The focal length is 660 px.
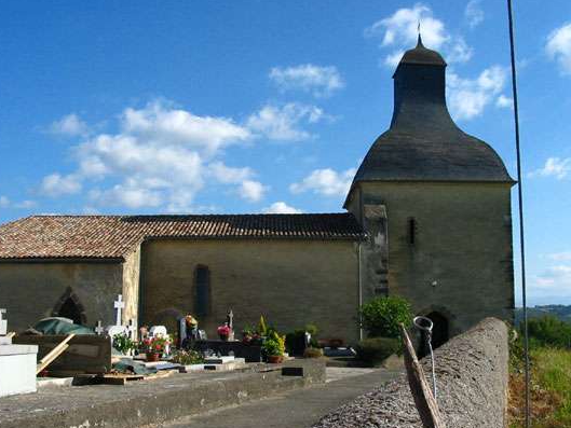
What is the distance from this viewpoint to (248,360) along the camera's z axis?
16677mm

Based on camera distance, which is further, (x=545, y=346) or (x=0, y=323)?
(x=545, y=346)

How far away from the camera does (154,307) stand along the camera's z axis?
26.1m

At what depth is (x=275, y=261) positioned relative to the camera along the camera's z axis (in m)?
26.1

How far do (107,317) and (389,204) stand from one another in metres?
12.3

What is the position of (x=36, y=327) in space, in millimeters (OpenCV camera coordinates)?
(-5159, 2345, 13497)

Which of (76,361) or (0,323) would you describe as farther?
(0,323)

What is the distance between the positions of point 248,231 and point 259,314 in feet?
11.0

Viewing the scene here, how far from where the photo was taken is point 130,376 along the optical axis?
9.50m

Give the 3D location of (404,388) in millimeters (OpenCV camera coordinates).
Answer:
(801, 1180, 4445)

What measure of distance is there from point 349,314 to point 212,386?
1718cm

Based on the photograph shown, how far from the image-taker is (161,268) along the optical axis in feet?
86.5

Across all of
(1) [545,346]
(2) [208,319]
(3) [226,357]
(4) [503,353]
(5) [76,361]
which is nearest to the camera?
(5) [76,361]

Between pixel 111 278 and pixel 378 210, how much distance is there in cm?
1102

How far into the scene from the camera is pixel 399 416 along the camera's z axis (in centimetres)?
358

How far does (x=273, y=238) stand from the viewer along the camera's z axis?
26.0 metres

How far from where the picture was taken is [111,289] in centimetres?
2345

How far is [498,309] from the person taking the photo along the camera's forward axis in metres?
26.8

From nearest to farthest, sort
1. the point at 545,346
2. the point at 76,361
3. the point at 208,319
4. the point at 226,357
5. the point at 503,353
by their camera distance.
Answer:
the point at 76,361
the point at 503,353
the point at 226,357
the point at 545,346
the point at 208,319

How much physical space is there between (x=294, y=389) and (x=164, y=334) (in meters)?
5.87

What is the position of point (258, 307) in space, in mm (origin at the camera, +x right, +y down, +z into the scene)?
(-1059, 3685, 25755)

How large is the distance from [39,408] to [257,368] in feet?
23.8

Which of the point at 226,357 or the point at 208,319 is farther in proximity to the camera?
the point at 208,319
